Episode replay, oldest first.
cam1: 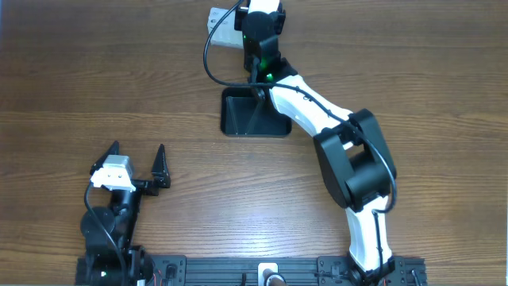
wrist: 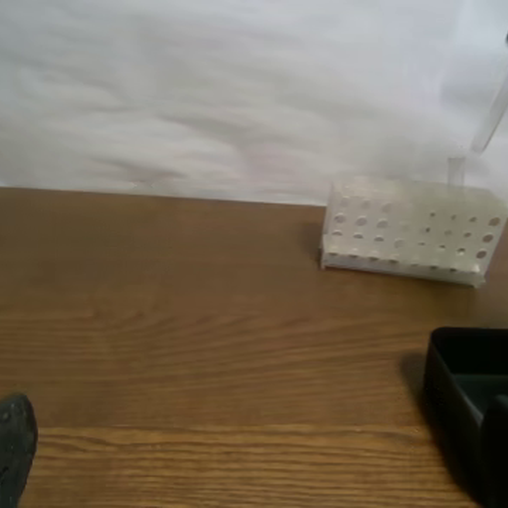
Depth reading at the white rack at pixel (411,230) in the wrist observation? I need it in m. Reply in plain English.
Somewhere near 0.484 m.
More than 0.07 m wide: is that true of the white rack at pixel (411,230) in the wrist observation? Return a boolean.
true
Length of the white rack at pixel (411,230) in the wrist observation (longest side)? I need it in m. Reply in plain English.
Around 0.187 m, longest side.
